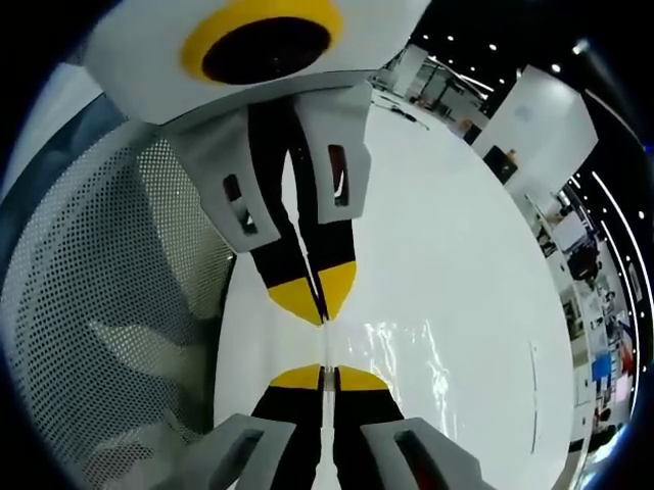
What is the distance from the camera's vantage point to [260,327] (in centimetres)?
18.9

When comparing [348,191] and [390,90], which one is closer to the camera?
[348,191]

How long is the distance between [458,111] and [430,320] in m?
5.31

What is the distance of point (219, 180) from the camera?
7.7 centimetres

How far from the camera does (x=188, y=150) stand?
61mm

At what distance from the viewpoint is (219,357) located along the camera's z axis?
0.16m

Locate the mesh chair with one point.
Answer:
[112, 296]

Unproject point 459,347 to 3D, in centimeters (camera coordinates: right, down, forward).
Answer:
(18.3, 12.1, 24.2)

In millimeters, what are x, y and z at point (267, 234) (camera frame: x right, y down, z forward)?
(-30, -13, 102)

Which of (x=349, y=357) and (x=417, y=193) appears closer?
(x=349, y=357)

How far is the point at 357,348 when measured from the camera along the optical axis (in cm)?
20.5

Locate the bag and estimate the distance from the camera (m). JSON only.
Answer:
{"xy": [409, 358], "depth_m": 0.215}

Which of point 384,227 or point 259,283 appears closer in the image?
point 259,283

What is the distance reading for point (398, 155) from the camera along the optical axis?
48.8cm

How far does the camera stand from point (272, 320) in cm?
19.6

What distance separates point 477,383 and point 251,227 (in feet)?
1.12

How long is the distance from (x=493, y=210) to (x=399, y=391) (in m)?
0.70

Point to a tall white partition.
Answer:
(552, 117)

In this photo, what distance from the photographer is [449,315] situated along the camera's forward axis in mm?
265

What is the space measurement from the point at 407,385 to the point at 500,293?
316 millimetres
